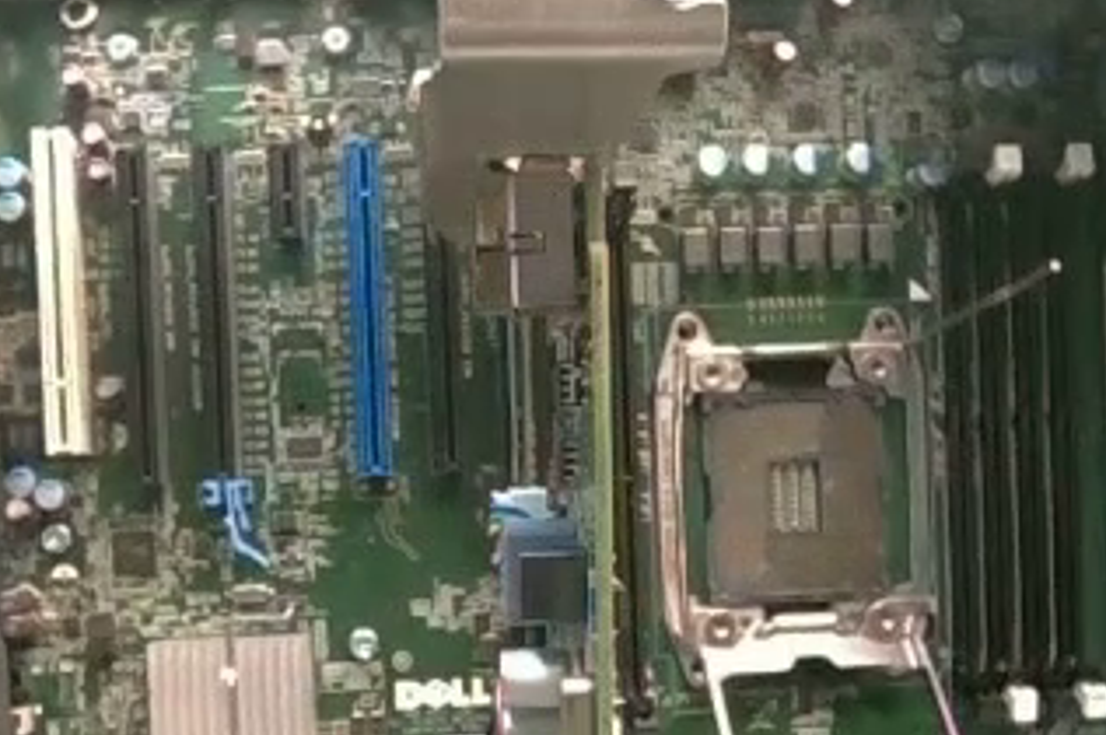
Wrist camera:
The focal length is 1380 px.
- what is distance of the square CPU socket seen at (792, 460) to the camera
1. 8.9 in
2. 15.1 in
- 2.
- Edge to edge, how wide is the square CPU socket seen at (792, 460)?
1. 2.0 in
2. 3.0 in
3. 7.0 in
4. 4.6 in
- 1.
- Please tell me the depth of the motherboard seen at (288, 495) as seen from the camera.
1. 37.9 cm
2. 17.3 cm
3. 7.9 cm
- 1.
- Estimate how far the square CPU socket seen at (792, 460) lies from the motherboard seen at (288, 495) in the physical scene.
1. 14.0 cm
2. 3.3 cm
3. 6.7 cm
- 1.
